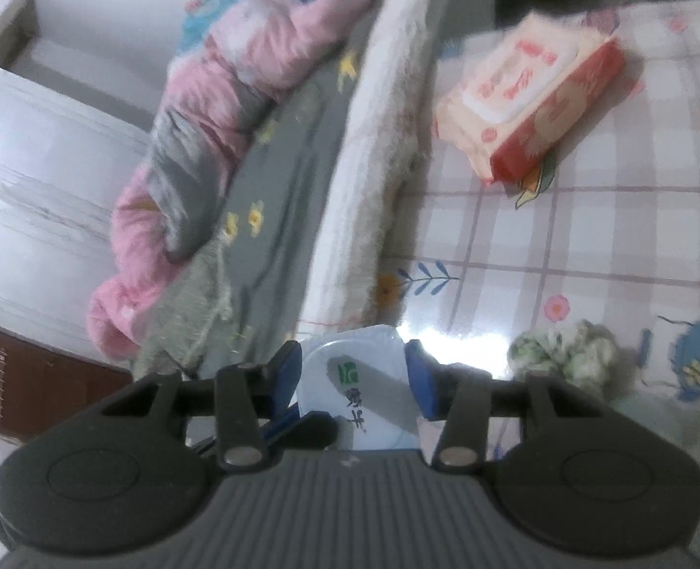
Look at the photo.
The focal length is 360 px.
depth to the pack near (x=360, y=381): 12 centimetres
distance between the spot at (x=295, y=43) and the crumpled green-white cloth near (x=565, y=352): 71 centimetres
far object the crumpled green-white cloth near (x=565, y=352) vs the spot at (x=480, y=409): The crumpled green-white cloth near (x=565, y=352)
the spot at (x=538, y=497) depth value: 5 centimetres
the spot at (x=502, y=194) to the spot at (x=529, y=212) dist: 3 centimetres
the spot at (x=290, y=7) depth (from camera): 72 centimetres
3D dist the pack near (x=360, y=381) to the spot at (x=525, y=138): 25 centimetres
